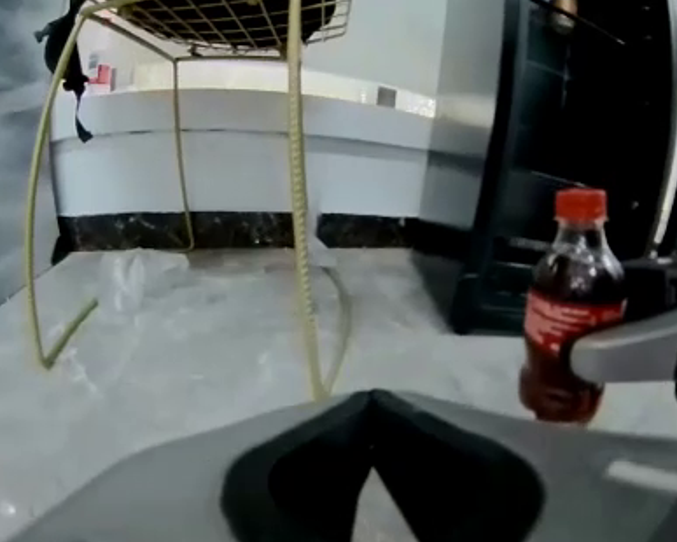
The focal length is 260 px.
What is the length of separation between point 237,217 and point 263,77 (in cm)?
43.4

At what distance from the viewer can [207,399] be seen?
0.854ft

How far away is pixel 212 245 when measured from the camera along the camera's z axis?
0.66 metres

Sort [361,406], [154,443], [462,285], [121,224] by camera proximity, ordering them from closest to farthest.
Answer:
[361,406] → [154,443] → [462,285] → [121,224]

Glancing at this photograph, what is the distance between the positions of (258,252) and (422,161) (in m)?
0.51

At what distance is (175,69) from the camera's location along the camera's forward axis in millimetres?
393

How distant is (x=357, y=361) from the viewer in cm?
33.7

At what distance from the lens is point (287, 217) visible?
2.207 feet

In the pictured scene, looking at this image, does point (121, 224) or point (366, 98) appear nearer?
point (121, 224)

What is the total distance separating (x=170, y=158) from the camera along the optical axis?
21.75 inches

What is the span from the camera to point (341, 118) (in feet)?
1.92

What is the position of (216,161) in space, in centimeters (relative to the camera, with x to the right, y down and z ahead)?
(-29.8, -26.0, 58.2)

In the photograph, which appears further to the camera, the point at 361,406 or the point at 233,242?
the point at 233,242

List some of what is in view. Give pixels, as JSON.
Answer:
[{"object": "fridge", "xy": [588, 79]}]

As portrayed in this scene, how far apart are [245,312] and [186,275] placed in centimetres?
20.1

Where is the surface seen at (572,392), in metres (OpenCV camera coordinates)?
(0.132, 0.072, 0.111)

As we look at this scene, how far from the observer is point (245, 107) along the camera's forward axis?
21.25 inches

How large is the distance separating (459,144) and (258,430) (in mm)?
471
